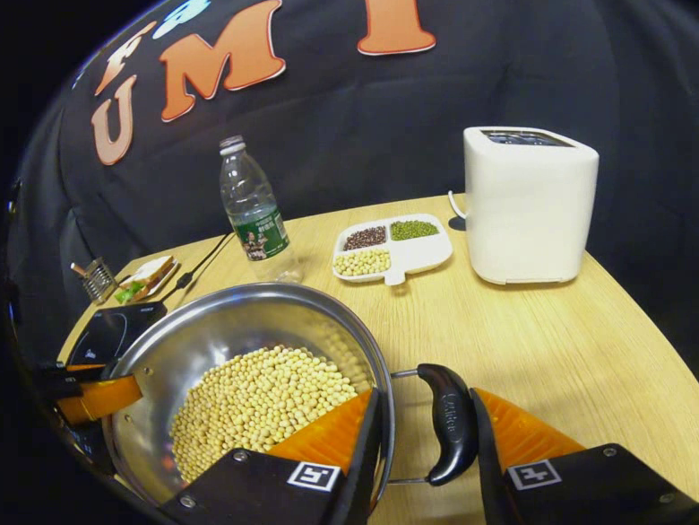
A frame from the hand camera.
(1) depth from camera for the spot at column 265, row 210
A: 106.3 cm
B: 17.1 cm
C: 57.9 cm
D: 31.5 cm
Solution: D
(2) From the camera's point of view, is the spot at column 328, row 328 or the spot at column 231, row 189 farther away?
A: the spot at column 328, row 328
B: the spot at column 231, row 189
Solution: B
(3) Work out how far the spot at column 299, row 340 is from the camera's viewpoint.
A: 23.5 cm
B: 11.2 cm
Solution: A
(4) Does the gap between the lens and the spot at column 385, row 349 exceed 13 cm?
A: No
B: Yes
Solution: B
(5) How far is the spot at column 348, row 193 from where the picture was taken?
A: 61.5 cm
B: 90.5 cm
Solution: A
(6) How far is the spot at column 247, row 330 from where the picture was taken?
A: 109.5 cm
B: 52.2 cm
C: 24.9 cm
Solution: C
